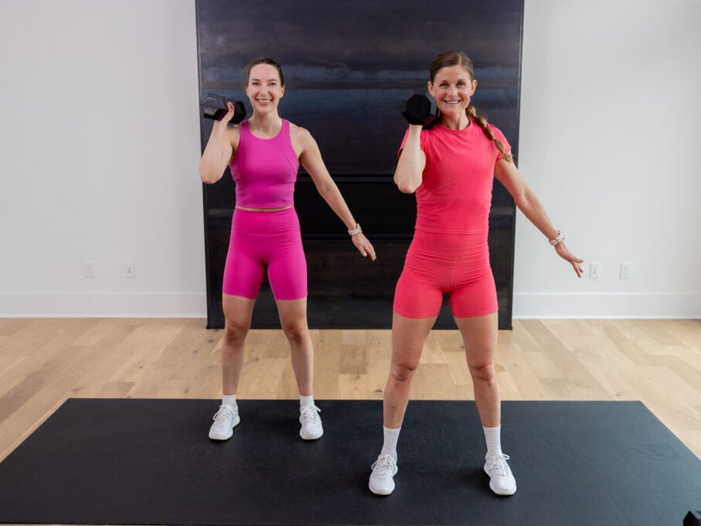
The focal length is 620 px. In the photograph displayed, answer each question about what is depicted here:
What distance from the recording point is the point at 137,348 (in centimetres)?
375

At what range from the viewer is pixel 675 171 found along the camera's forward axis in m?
4.25

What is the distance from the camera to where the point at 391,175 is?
401cm

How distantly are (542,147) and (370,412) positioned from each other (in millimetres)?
2358

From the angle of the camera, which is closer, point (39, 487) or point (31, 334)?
point (39, 487)

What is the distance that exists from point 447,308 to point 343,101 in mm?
1546

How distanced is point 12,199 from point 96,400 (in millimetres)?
2071

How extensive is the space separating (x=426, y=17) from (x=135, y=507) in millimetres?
3220

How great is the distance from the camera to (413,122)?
1853mm

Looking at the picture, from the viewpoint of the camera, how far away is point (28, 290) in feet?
14.5

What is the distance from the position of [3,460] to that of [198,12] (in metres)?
2.81

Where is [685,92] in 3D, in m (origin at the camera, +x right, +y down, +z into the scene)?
(2.27, -1.16, 4.16)

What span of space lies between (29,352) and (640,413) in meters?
3.34

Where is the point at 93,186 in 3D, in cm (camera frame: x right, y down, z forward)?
(-179, -53, 428)

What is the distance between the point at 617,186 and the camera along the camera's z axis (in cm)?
428

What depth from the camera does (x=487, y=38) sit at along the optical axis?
153 inches

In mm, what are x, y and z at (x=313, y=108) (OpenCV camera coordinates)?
(-238, -1000, 3975)

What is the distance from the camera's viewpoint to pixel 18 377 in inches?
128

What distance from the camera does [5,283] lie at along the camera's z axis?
4.40m

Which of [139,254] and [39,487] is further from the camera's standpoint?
[139,254]

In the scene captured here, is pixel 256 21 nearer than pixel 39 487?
No
